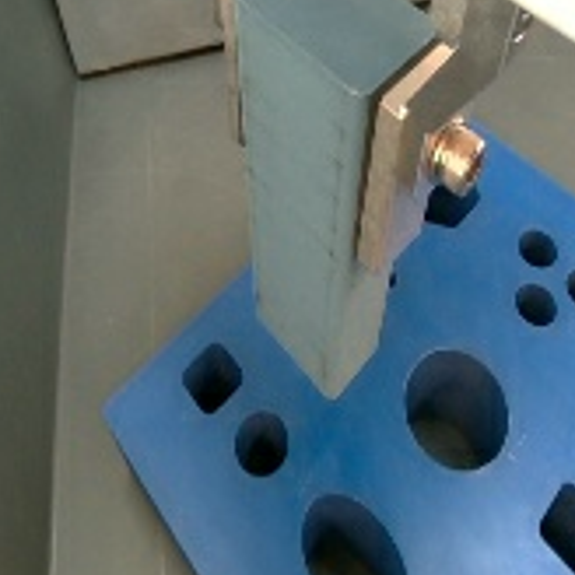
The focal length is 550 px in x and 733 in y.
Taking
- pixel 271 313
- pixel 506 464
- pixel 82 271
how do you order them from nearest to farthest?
pixel 271 313, pixel 506 464, pixel 82 271

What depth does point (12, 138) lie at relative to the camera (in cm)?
32.5

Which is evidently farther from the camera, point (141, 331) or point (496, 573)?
point (141, 331)

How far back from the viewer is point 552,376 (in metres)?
0.238

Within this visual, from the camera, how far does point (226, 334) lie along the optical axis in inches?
10.06

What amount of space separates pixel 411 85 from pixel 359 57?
0.039 feet

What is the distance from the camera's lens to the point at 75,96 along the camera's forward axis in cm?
42.1

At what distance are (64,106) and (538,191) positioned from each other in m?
0.322

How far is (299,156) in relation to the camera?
12.8cm

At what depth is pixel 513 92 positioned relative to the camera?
40.3cm

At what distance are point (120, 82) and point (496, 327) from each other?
1.038 feet

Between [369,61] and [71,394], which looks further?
[71,394]

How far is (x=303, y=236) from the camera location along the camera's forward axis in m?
0.145

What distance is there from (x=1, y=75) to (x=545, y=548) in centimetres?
34.2

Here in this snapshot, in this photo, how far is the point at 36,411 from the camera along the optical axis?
0.927 feet

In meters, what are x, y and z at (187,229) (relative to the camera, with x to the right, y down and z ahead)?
(-0.064, -0.028, 0.355)

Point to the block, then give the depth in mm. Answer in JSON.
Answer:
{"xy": [320, 184], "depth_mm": 127}

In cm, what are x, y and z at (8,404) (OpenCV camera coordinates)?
(-13.5, 4.3, 26.4)
